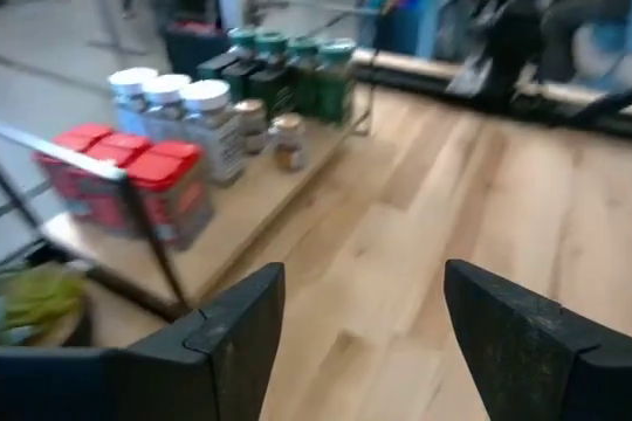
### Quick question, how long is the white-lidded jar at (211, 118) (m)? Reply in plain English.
My estimate is 0.112m.

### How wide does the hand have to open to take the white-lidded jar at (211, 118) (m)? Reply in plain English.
Around 0.053m, I'd say.

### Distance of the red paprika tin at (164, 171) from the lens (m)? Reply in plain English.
Approximately 0.317m.

